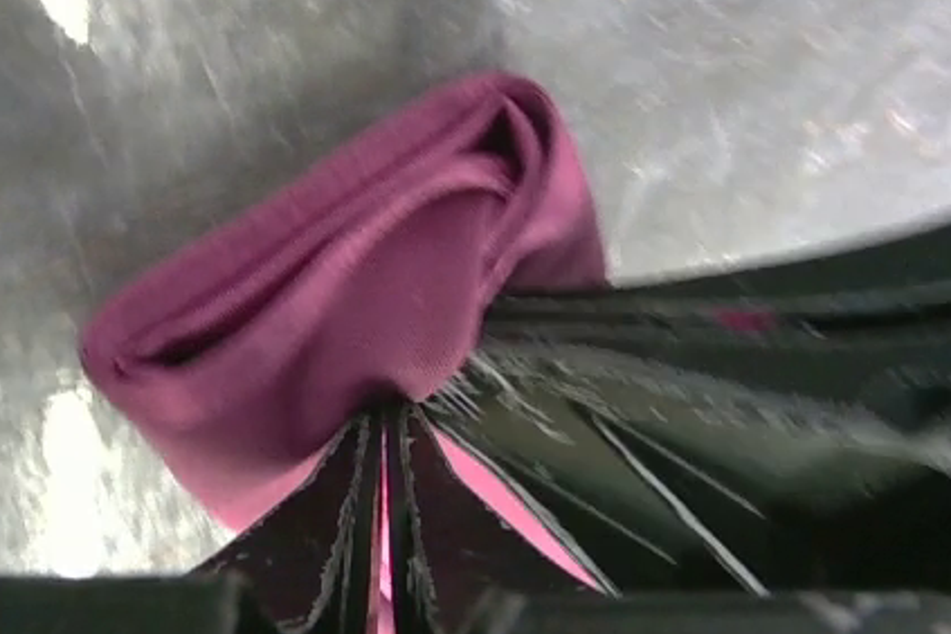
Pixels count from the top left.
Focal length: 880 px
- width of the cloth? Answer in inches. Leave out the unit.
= 1.5
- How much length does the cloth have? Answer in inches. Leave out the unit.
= 3.1
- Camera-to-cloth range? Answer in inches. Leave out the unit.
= 5.1
